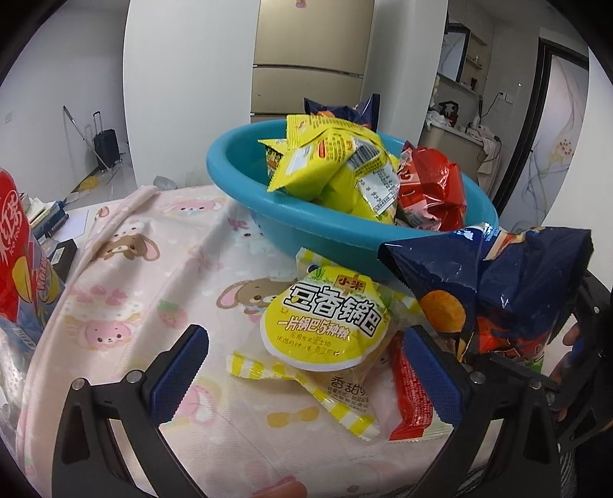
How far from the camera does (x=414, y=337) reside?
0.324ft

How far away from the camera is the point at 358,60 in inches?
31.37

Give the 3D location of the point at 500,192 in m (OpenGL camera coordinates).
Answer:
(1.707, 0.579, -1.483)

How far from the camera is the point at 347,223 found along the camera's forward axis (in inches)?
5.22

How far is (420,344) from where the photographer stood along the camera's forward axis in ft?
0.301

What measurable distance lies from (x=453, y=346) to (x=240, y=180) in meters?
0.171

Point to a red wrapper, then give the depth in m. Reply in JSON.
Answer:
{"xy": [410, 394], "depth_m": 0.131}

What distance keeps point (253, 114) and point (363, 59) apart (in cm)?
59.8

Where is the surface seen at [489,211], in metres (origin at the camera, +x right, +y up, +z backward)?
(0.200, 0.052, -0.197)

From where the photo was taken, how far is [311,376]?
4.62 inches

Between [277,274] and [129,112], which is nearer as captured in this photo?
[277,274]

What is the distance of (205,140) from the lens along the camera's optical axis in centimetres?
139.2

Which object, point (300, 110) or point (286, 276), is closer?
point (286, 276)

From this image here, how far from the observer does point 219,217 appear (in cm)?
26.2

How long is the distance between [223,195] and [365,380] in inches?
12.00

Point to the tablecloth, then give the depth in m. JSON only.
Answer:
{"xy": [153, 268], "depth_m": 0.206}

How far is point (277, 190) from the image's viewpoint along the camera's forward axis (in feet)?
0.481

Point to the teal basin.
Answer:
(245, 168)

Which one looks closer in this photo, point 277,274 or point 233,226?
point 277,274

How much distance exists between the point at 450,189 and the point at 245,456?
278 mm

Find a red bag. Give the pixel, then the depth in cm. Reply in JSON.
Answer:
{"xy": [433, 187], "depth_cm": 19.6}

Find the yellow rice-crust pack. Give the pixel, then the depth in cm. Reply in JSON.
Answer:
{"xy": [326, 322], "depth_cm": 12.4}
